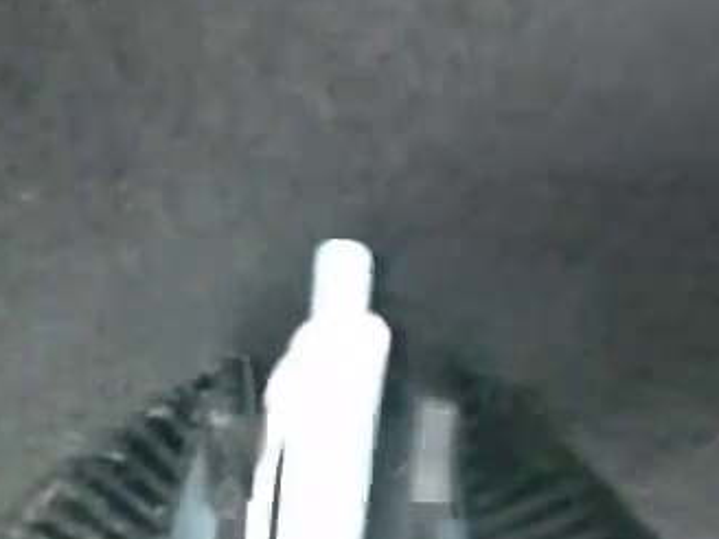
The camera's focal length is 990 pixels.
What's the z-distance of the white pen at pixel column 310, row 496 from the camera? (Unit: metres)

0.122 metres

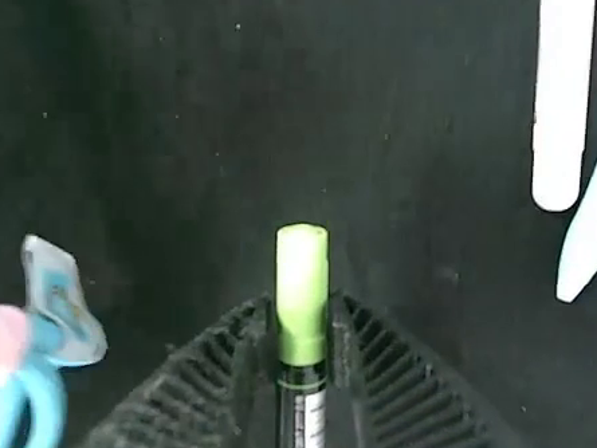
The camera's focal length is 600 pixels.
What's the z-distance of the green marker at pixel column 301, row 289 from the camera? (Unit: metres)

0.127 metres

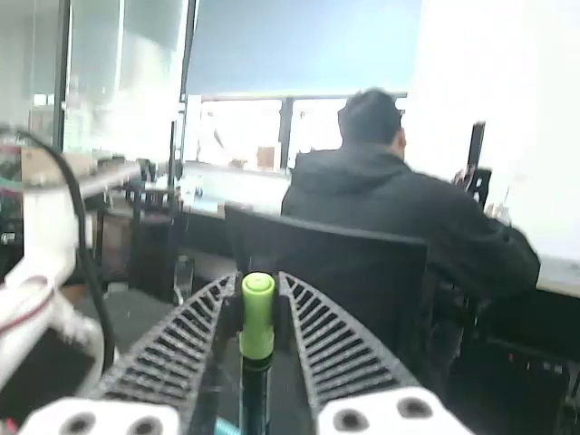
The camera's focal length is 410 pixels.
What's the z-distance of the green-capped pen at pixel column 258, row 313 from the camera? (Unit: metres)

0.126 metres

